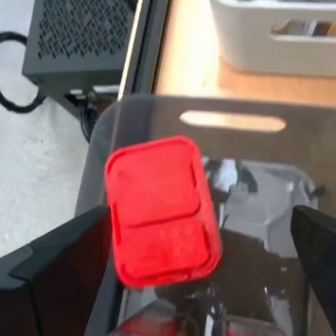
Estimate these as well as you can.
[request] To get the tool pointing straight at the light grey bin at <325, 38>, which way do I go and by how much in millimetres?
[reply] 82mm to the right, 67mm up
